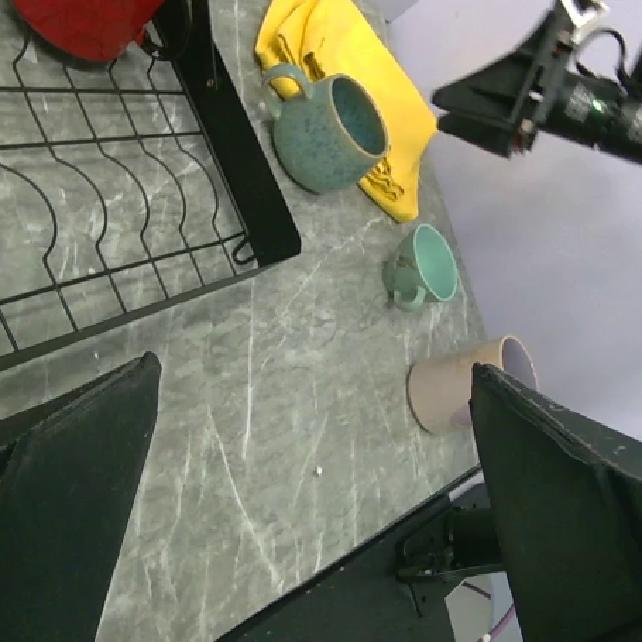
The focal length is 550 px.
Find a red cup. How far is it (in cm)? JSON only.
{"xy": [91, 10], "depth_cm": 34.9}
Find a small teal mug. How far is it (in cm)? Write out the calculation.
Location: (329, 127)
Opposite edges: (318, 82), (341, 188)
Size in the image = sqrt((341 - 318)^2 + (188 - 82)^2) = 108 px
True size: about 10.3 cm
Distance from the camera = focal length * true size / size in the image = 550 * 10.3 / 108 = 52.5 cm
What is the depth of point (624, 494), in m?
0.069
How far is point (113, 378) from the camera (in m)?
0.125
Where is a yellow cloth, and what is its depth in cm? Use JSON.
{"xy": [313, 27], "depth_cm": 62.9}
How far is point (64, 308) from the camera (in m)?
0.344
